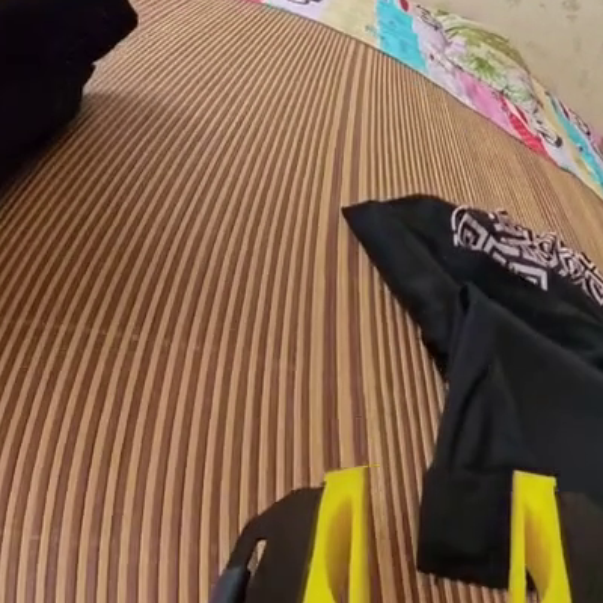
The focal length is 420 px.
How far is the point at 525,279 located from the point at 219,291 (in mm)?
331

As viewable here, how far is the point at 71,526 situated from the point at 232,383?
0.120 meters

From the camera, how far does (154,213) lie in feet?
1.104

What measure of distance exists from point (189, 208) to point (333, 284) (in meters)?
0.130

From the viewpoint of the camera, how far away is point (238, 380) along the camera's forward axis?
10.19 inches

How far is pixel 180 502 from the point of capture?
20.0cm

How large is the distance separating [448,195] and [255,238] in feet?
1.006

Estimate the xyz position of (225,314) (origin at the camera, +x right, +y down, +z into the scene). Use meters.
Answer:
(-0.050, 0.007, 0.292)

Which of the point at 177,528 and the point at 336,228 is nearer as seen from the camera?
the point at 177,528

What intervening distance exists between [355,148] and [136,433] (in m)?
0.406

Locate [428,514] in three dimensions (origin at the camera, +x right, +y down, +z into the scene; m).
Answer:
(0.075, 0.127, 0.227)

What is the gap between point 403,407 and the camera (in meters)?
0.286

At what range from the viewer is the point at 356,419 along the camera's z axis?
0.266 meters

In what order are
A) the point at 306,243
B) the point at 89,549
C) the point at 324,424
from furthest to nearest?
the point at 306,243, the point at 324,424, the point at 89,549

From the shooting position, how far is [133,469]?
8.09 inches

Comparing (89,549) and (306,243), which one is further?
(306,243)

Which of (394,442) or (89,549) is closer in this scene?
(89,549)

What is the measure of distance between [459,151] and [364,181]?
0.952ft

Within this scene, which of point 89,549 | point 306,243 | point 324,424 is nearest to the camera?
point 89,549

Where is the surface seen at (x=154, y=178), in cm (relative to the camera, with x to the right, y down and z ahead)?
(-12.3, -10.7, 36.3)

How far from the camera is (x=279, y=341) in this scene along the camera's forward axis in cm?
28.8

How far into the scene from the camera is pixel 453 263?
1.322 feet

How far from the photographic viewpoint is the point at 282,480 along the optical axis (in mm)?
222
